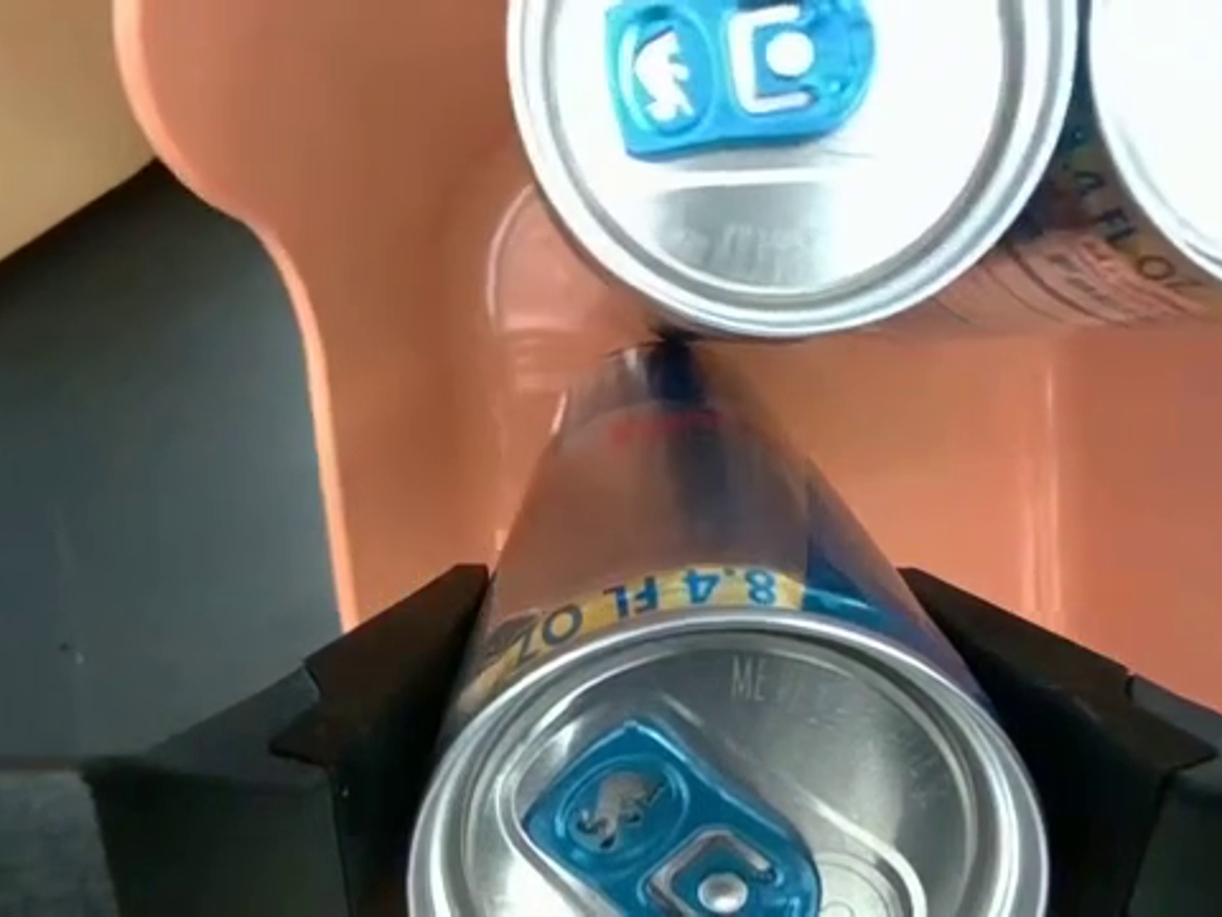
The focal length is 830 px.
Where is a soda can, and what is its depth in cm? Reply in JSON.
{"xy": [787, 151], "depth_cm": 8.3}
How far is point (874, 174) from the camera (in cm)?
8.3
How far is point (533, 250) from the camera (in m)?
0.210
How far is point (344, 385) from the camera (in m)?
0.143
